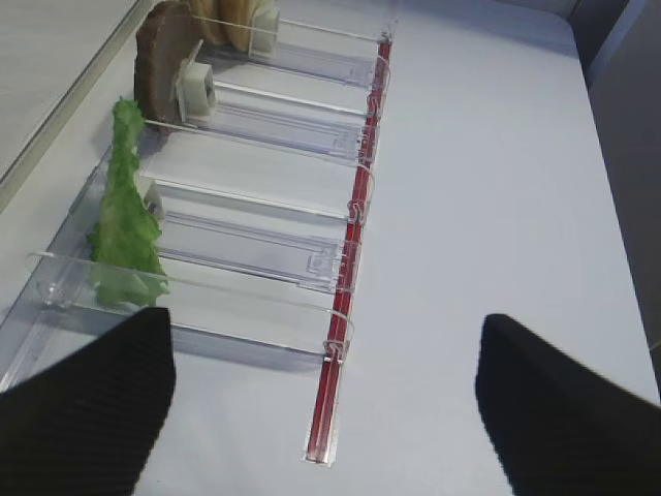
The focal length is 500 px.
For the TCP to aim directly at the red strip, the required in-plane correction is 0.6 centimeters left and 13.6 centimeters down.
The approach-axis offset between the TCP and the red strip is 10.8 centimeters.
